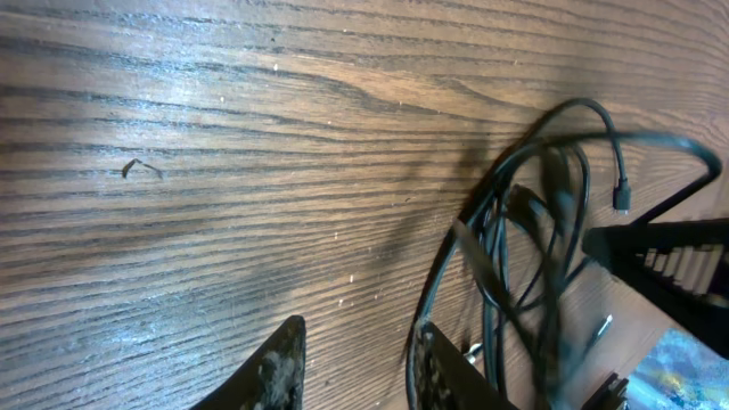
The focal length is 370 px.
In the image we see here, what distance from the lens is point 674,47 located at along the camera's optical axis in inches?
13.43

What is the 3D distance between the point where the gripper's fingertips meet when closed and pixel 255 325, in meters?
0.05

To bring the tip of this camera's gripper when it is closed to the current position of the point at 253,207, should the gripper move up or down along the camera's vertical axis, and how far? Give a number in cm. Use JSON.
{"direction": "up", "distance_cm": 3.3}

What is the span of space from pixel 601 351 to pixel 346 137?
49.1 centimetres

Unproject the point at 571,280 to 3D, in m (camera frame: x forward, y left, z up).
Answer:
(0.324, -0.181, -0.066)

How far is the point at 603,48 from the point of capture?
25.0 cm

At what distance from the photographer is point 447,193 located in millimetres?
182

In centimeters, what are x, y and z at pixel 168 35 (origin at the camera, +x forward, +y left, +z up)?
(9.4, 5.1, 4.4)

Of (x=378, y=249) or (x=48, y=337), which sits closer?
(x=48, y=337)

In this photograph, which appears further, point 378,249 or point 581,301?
point 581,301

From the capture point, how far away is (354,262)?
0.509 ft

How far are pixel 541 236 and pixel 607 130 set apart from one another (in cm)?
11.1

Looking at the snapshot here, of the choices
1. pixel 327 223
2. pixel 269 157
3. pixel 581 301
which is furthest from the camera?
pixel 581 301

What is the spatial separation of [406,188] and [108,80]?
0.366 feet

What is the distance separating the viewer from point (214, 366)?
0.415 feet

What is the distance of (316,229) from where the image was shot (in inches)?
5.46

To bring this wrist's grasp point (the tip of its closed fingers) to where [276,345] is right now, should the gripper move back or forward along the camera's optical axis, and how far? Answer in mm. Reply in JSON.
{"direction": "back", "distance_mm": 20}

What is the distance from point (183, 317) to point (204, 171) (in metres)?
0.05

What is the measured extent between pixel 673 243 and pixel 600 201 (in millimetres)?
141

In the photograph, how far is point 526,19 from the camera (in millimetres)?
188

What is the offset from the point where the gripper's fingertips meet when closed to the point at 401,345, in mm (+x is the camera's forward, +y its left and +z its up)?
(96, -20, -39)

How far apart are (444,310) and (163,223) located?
0.510 ft

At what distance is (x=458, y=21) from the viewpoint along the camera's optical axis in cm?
15.7

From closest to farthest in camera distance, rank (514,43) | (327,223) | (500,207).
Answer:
(327,223), (514,43), (500,207)

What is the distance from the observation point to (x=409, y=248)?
0.18 metres

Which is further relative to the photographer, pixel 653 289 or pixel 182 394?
pixel 653 289

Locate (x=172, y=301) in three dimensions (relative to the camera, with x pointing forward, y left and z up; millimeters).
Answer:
(112, 59, -29)
